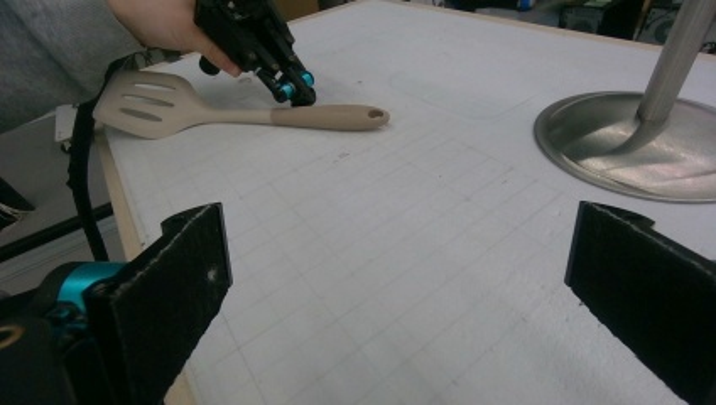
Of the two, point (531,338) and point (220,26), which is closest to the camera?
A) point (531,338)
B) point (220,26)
A) point (531,338)
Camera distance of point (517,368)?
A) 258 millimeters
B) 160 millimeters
B) 160 millimeters
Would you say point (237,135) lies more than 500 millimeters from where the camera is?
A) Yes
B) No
B) No
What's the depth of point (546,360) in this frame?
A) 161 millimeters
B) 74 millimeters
A) 161 millimeters
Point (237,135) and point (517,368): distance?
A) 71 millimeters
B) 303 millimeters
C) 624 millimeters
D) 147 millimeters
B) 303 millimeters
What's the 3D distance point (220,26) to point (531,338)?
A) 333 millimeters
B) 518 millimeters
A) 333 millimeters
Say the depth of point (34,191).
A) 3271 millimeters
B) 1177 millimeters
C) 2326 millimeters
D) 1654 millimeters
D) 1654 millimeters
